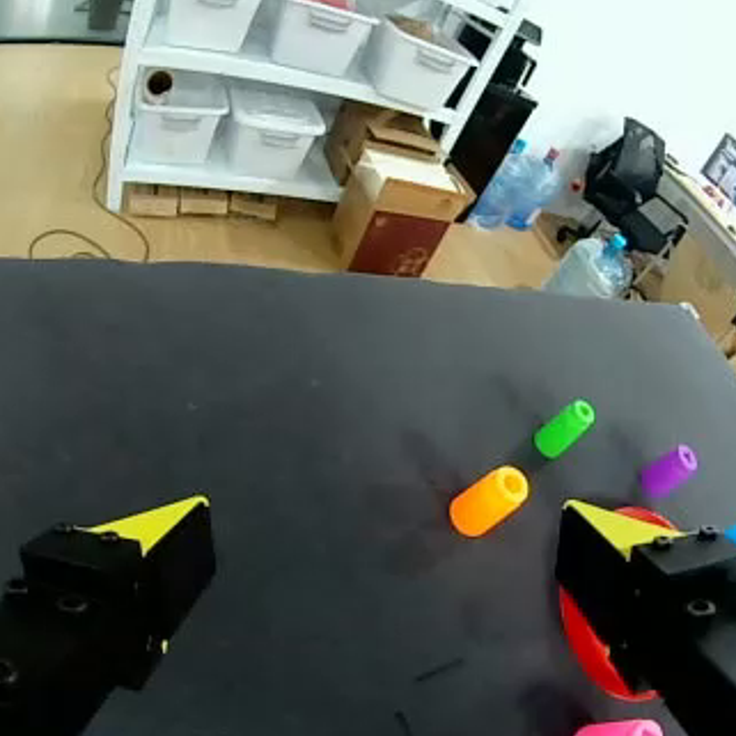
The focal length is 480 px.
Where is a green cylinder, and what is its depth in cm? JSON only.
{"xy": [569, 425], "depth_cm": 38.5}
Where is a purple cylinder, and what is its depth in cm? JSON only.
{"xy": [677, 466], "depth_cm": 41.1}
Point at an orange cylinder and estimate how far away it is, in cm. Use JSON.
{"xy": [498, 494], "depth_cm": 29.2}
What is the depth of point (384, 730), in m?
0.196
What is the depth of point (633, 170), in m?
2.295
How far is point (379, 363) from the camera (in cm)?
38.6
